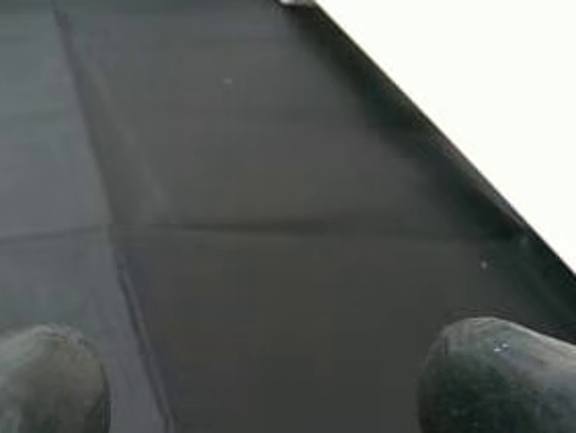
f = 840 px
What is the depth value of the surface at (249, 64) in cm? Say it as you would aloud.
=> fifty-one centimetres
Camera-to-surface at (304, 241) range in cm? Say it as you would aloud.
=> thirty-six centimetres
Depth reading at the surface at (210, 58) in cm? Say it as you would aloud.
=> fifty-one centimetres
